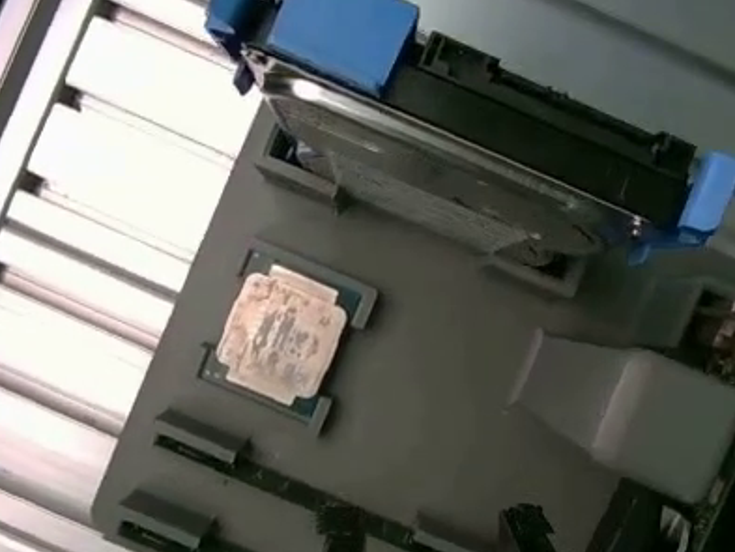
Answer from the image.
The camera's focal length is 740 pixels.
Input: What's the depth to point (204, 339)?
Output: Approximately 302 millimetres.
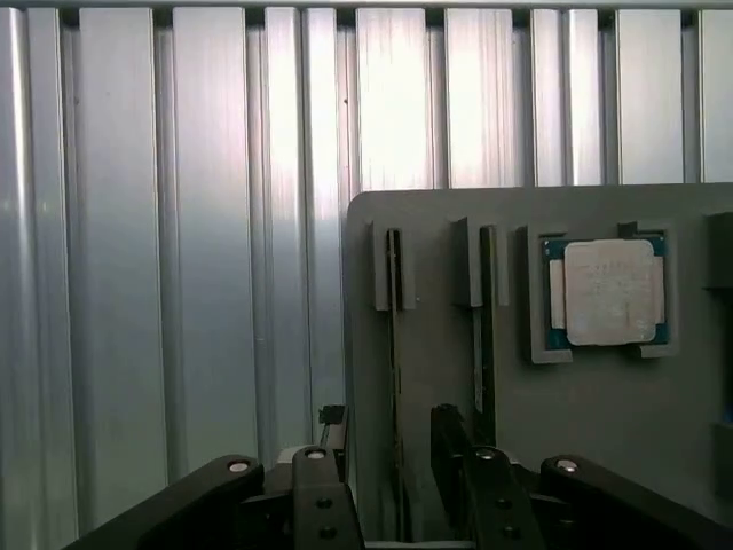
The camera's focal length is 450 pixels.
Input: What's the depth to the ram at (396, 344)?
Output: Approximately 187 millimetres.
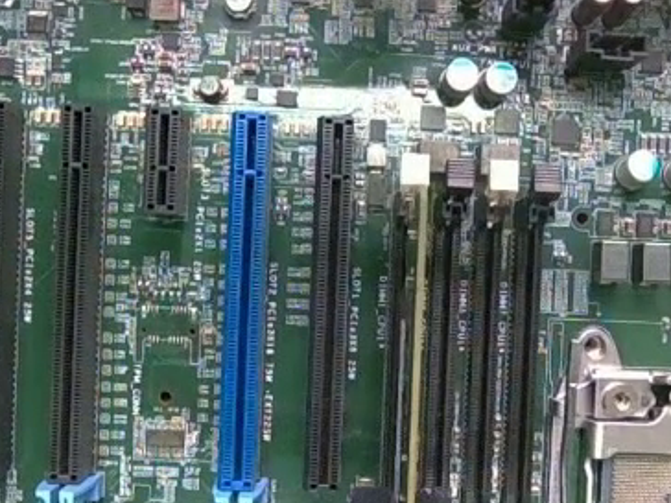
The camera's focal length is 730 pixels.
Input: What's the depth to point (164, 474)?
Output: Approximately 180 millimetres.
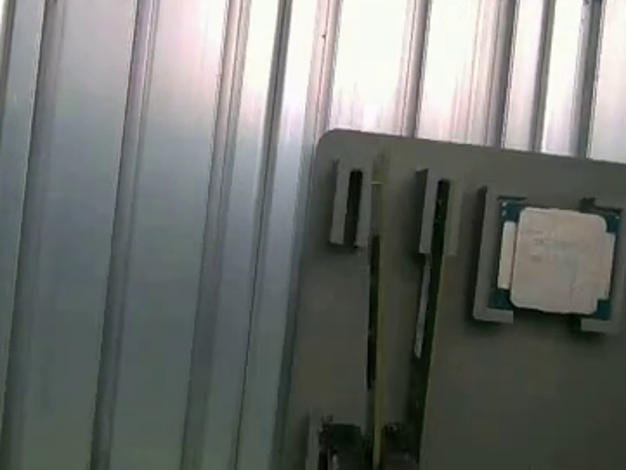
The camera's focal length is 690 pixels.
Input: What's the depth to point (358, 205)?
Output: Approximately 295 millimetres.
